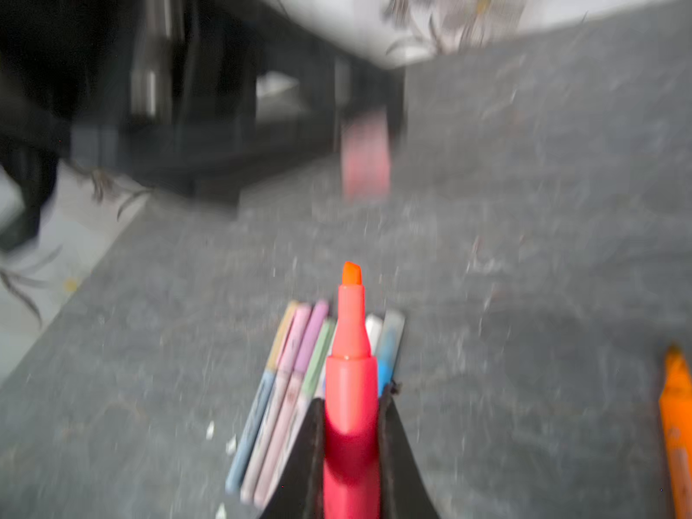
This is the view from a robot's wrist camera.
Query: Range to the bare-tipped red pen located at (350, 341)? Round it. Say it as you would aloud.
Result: Three inches.
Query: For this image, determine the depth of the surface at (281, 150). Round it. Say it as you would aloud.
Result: Three inches.
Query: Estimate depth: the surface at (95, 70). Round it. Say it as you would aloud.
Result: Three inches.
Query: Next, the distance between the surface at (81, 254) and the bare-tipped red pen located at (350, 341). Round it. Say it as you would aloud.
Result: Twenty-nine inches.
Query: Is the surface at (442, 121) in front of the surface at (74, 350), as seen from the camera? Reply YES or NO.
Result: YES.
